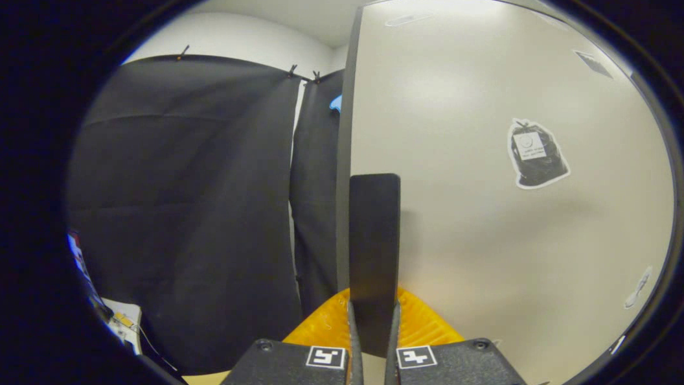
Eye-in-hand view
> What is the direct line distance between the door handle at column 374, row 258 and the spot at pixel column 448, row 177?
Close to 6.3 centimeters.
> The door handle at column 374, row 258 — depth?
About 9.6 centimeters.
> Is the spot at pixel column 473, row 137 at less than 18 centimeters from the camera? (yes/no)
Yes.
